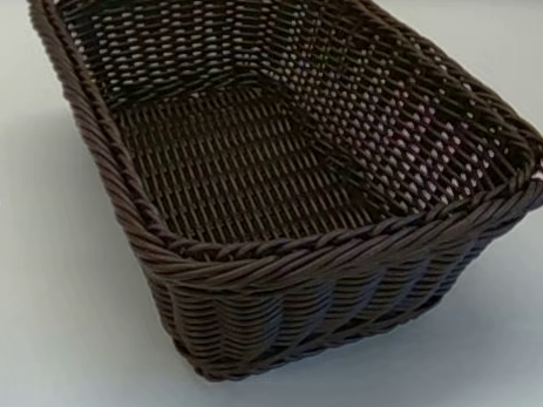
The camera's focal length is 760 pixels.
Estimate the real-world distance between the point at 110,363 and the dark basket at 284,147. I need it in inches.
7.7 in
The point at 8,194 and the point at 46,110: which of them is farther from the lens?
The point at 46,110
Measured from the camera, is the point at 110,363 farther than the point at 153,11? Answer yes or no.
No
Taking depth into account, what's the distance between the point at 153,11 and the point at 379,101 (inches)?
6.8 in
Need depth of the dark basket at 284,147 from the camera. I need it in inches.
19.2 in
Let me check the distance from the point at 514,397 to the point at 46,110. I need it in inches.
13.9 in
At what distance from the camera does the point at 379,101 appear (inches)?
17.3 in
